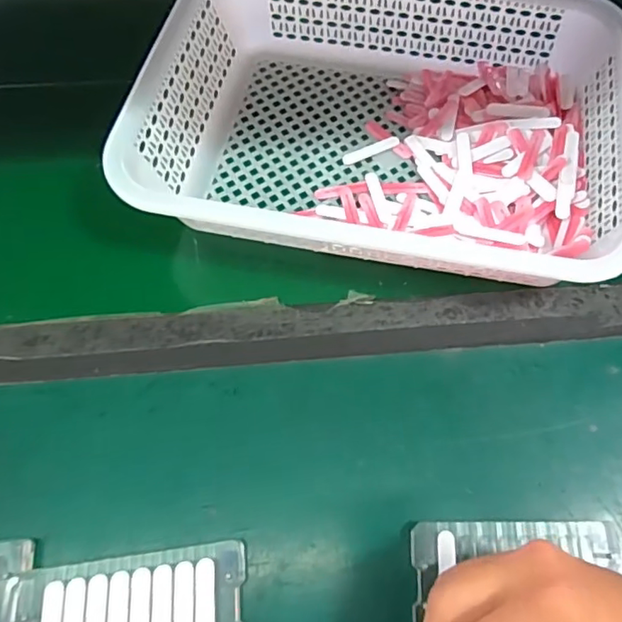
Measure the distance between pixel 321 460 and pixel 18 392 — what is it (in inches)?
8.28

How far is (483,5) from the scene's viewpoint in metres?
0.44

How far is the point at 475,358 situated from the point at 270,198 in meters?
0.21

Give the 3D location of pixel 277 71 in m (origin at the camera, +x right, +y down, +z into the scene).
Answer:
(-0.029, -0.223, 0.517)

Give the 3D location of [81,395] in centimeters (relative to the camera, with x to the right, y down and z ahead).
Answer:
(-15.0, 5.5, 40.9)

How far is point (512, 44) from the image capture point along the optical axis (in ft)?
1.52

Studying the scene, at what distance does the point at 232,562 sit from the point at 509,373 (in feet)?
0.69

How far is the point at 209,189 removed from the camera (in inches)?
18.46

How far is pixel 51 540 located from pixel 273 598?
142mm

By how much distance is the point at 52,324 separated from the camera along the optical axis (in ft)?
1.41

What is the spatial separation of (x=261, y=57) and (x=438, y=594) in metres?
0.46

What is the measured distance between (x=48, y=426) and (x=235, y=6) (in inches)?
14.59

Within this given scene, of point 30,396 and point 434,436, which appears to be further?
point 30,396

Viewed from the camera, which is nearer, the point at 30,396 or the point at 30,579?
the point at 30,579

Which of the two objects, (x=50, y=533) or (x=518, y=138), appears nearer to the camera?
(x=50, y=533)

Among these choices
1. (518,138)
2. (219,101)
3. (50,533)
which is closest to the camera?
(50,533)

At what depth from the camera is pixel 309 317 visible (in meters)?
0.41

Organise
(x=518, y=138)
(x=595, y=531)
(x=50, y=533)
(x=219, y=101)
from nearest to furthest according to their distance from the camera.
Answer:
1. (x=595, y=531)
2. (x=50, y=533)
3. (x=518, y=138)
4. (x=219, y=101)

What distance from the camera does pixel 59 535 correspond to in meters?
0.38

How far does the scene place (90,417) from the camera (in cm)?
40.2

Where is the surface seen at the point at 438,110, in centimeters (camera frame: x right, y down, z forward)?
(11.1, -17.3, 46.6)

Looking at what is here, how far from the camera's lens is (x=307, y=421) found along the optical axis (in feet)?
1.26

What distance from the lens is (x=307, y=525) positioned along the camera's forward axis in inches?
14.24
